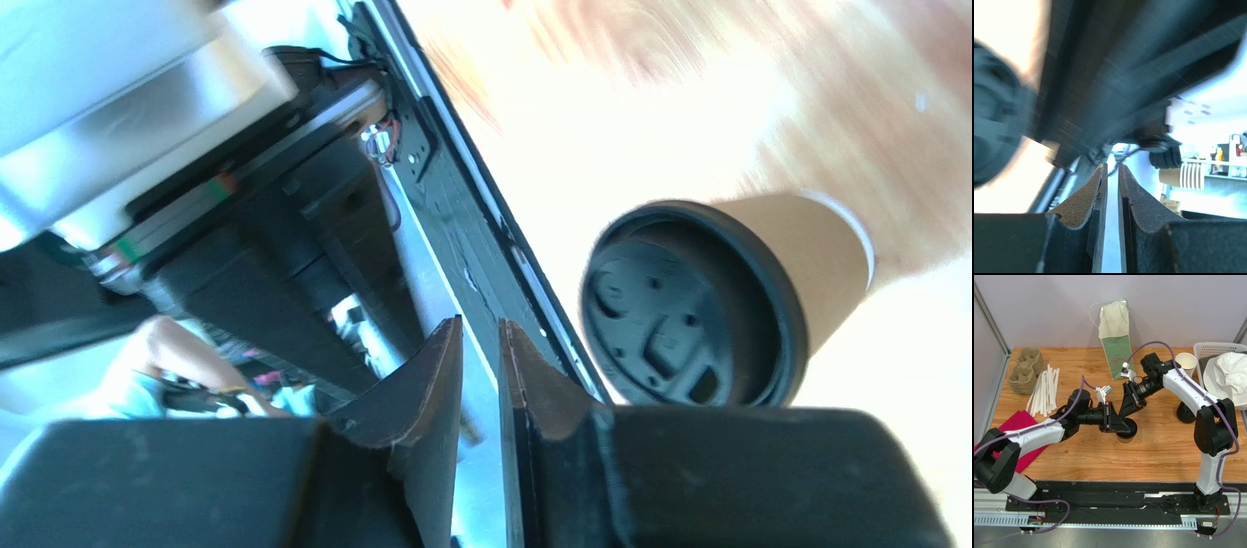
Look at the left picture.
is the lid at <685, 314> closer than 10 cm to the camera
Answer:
No.
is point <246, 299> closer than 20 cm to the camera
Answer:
Yes.
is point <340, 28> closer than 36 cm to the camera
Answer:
No.
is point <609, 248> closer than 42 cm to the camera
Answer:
Yes.
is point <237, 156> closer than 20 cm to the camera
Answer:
Yes.
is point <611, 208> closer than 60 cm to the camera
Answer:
Yes.
